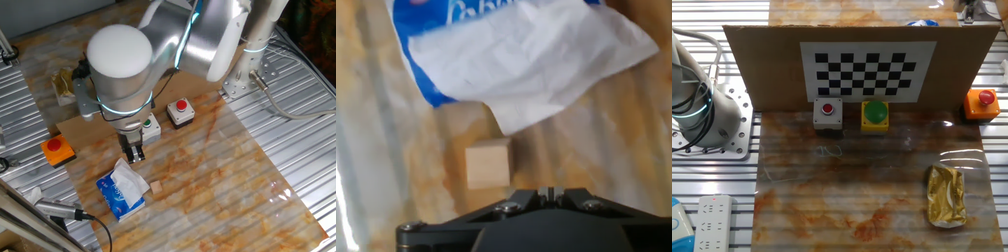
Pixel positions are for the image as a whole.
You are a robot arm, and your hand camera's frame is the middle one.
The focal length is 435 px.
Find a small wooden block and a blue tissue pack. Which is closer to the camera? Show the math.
Small wooden block: at (489, 164), depth ≈ 31.3 cm
Blue tissue pack: at (497, 19), depth ≈ 28.4 cm
Compare the depths: 28.4 < 31.3
Closer: blue tissue pack
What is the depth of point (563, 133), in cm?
34.3
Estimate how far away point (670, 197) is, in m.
0.346
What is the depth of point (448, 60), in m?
0.288
